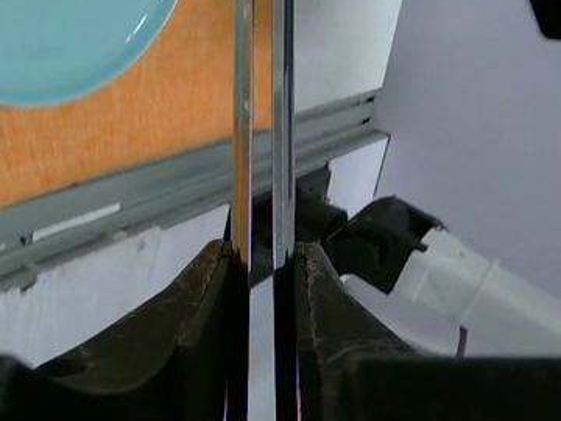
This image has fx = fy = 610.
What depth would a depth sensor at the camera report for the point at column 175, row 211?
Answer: 47.8 centimeters.
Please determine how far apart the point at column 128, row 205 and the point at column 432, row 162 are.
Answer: 52.2 centimeters.
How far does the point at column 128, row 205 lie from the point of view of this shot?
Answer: 43.7 centimeters.
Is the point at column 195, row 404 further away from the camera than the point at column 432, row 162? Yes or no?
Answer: No.
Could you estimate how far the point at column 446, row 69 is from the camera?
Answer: 79.0 centimeters.
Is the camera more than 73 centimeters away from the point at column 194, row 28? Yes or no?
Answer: No.
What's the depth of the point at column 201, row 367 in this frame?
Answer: 8.7 centimeters.
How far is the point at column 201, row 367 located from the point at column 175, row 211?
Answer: 39.7 centimeters.
